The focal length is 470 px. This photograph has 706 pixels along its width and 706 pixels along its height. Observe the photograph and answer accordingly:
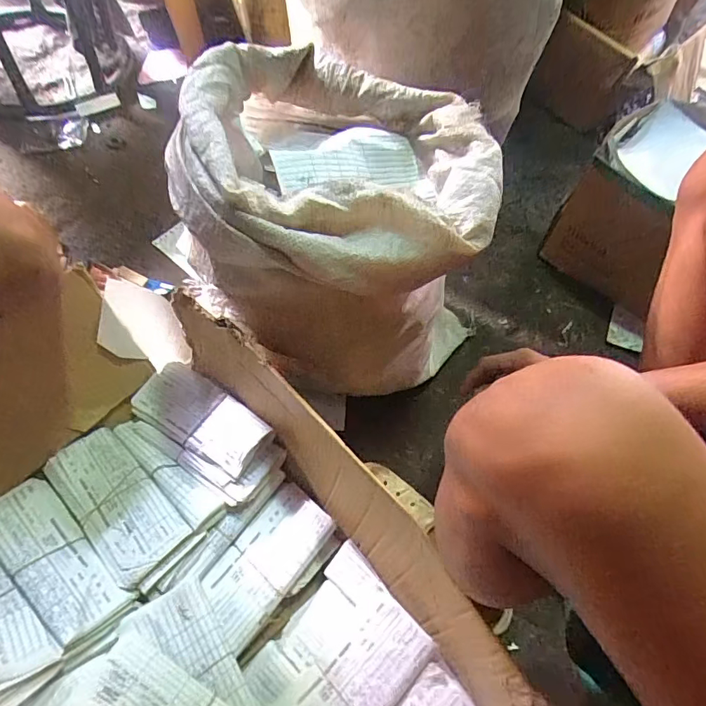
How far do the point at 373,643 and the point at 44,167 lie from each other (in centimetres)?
96.4

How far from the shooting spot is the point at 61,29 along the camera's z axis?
907mm

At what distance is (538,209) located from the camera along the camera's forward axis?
40.09 inches

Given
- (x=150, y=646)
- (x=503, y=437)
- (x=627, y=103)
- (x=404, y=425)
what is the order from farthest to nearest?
(x=627, y=103)
(x=404, y=425)
(x=150, y=646)
(x=503, y=437)

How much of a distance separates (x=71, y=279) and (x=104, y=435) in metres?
0.222

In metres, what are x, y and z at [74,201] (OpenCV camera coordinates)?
(-0.513, -0.279, 0.874)

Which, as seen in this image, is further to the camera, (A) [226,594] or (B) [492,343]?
(B) [492,343]

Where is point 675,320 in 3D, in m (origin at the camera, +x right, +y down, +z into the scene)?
(0.352, -0.035, 0.518)

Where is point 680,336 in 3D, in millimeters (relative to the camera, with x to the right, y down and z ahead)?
(357, -18, 517)

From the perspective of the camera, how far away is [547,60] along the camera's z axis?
867 millimetres

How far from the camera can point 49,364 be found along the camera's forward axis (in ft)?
1.890

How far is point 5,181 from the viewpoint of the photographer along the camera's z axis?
2.819ft

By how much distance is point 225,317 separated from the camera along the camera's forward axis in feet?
1.846

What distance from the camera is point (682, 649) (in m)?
0.250

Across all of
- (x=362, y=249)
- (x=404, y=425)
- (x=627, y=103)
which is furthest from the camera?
(x=627, y=103)

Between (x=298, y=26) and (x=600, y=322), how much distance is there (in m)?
0.687

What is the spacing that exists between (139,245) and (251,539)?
23.59 inches

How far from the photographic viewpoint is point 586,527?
0.221m

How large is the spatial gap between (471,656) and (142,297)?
56.3cm

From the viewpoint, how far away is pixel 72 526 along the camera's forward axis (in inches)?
23.11

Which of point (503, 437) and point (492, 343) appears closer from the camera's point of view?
point (503, 437)

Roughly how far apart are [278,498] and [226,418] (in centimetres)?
12.6

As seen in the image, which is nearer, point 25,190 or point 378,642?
point 378,642
